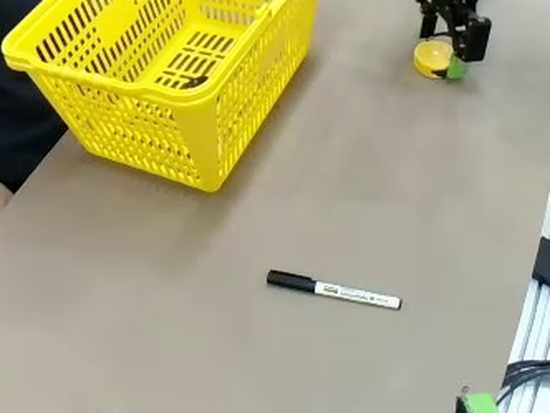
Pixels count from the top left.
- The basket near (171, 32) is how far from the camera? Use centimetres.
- about 82.9 centimetres
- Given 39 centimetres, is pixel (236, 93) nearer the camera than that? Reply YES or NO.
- NO
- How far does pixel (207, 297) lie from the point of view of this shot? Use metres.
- about 0.603 metres
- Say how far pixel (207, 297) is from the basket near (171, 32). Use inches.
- about 16.5 inches
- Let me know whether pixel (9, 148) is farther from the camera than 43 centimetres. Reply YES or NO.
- YES
